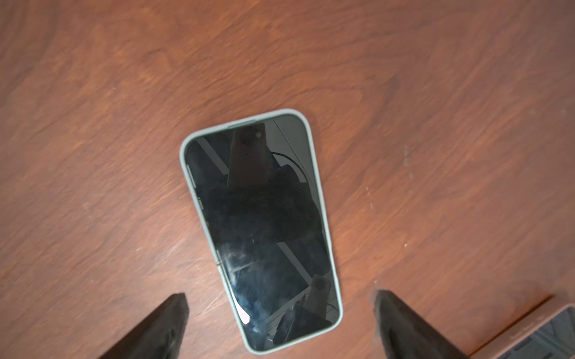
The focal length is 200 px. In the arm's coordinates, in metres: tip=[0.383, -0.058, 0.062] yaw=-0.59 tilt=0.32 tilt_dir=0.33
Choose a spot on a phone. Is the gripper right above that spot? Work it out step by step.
Phone: pixel (261, 229)
Going straight down, the gripper lands at: (271, 251)
Offset right in the picture ~ -0.006 m
Offset up in the picture ~ 0.014 m
Picture right, in the arm's axes = (cos(yaw), sin(yaw)) = (cos(-0.59), sin(-0.59)) = (0.831, -0.556)
Picture up, in the arm's axes = (-sin(yaw), cos(yaw)) = (0.556, 0.831)
Move = offset right * picture right + offset up * picture up = -0.006 * (0.831, -0.556) + 0.014 * (0.556, 0.831) = (0.003, 0.015) m
Target = tip + move = (0.383, -0.058) + (0.003, 0.015) = (0.386, -0.043) m
Distance to move = sqrt(0.003**2 + 0.015**2) = 0.015 m
Lined up (within 0.02 m)? 0.015 < 0.02, so yes
